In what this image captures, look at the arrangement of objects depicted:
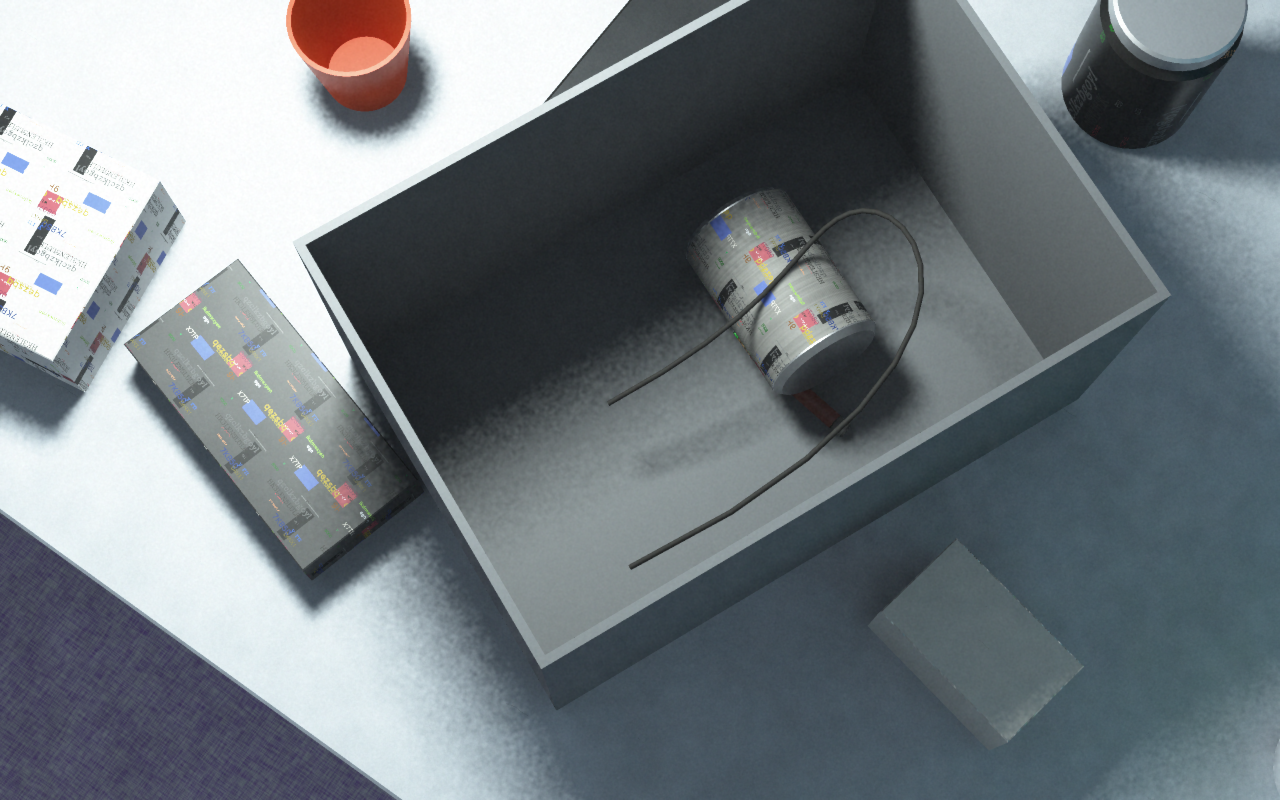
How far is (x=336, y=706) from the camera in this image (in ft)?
3.92

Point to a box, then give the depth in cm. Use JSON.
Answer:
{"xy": [975, 646], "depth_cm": 114.2}

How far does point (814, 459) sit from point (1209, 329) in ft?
0.88

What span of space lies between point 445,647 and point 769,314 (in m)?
0.28

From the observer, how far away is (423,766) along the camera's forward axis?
1186 millimetres

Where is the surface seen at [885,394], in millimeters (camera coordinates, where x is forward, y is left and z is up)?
(1241, -154, 3)

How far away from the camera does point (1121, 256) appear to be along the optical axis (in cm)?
105.0

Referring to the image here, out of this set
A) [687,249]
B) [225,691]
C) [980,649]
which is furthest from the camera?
[225,691]

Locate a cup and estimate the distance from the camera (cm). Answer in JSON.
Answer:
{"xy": [354, 47], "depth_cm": 129.6}

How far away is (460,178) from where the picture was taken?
107.1 centimetres

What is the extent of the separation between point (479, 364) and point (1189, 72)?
18.34 inches

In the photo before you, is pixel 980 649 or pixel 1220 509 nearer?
pixel 980 649

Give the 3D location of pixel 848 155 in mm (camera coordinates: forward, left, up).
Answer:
(1280, -135, 158)

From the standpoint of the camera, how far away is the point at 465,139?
50.58 inches

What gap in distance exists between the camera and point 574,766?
46.70 inches

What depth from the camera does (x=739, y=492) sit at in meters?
1.23

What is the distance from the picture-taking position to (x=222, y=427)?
119.8 cm

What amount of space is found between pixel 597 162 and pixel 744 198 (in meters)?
0.09
